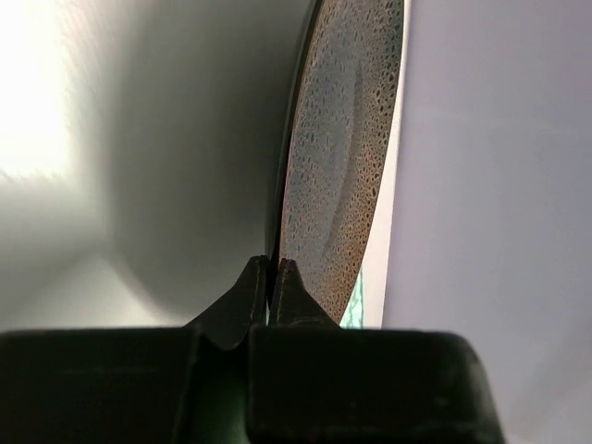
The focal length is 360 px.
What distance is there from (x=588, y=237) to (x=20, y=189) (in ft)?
1.901

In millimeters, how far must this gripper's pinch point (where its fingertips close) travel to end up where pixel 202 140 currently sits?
73

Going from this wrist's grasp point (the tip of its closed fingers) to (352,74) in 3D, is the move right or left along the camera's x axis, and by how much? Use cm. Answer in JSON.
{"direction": "right", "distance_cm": 4.2}

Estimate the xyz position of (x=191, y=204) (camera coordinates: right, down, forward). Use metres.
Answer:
(-0.049, -0.010, 0.181)

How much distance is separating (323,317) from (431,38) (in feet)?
1.369

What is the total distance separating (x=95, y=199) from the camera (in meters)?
0.136

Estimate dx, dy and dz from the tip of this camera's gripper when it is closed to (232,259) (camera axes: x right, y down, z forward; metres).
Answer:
(-0.029, 0.004, 0.075)

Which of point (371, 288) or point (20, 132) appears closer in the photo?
point (20, 132)

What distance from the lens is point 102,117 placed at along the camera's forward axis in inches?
5.08

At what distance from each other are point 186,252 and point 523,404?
0.892 meters

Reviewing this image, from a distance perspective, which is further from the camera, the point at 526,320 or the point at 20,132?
the point at 526,320

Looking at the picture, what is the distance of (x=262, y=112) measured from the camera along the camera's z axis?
0.210 metres

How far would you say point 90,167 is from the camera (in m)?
0.130

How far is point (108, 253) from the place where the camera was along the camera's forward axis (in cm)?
14.7

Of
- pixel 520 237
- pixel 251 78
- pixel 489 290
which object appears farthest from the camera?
pixel 489 290

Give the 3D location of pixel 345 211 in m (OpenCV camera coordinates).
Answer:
(0.039, -0.010, 0.253)

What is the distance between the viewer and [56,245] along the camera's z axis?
0.127 metres

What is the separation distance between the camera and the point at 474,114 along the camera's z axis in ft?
1.409

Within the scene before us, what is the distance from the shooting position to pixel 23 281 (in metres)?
0.121

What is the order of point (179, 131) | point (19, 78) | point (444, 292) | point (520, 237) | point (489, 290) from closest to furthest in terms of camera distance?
point (19, 78)
point (179, 131)
point (520, 237)
point (489, 290)
point (444, 292)

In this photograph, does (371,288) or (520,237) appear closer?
(520,237)

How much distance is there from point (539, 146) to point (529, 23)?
137 mm

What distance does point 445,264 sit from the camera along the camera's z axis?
617 millimetres

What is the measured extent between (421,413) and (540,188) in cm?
52.0

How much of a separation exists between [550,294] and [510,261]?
0.081m

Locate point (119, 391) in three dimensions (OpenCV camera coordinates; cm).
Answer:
(-1.4, 1.4, 3.1)

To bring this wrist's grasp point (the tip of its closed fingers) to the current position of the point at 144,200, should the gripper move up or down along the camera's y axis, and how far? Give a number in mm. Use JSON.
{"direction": "up", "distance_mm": 28}
